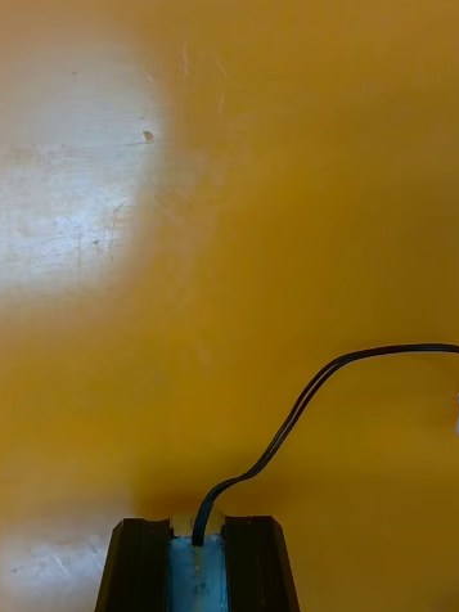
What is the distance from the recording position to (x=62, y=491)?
0.365ft

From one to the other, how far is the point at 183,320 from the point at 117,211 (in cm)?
2.6

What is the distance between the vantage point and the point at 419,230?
0.334 ft

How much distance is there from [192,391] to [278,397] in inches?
0.72

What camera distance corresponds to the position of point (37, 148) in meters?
0.097

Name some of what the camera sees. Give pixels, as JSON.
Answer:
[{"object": "black cable", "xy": [391, 350]}]

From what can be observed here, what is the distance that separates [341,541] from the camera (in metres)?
0.115

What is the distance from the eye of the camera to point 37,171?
98 mm

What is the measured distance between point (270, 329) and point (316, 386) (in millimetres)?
16

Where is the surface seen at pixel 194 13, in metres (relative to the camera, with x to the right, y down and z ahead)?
(-0.006, -0.055, 0.093)

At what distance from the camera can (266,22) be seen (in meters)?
0.093

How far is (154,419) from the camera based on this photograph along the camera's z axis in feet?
0.356

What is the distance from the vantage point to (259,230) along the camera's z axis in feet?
0.332

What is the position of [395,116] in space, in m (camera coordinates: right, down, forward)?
(0.032, -0.036, 0.097)

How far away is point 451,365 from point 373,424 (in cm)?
2.0
